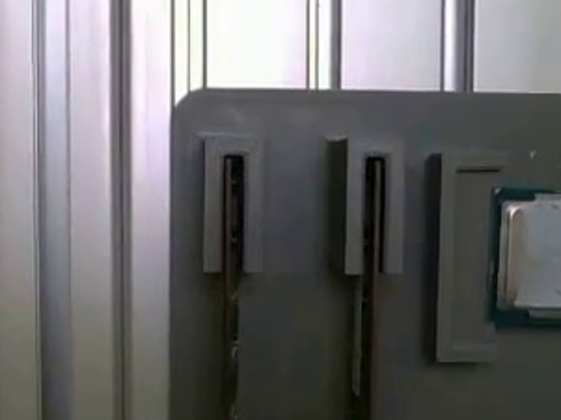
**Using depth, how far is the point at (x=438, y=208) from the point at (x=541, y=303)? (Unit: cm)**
4 cm

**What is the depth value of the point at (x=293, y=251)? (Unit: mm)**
210 mm

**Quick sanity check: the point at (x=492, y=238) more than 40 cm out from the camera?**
no

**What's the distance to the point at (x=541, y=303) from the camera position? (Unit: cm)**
21 cm

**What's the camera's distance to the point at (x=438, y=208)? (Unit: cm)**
20 cm

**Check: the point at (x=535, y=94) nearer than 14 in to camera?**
yes

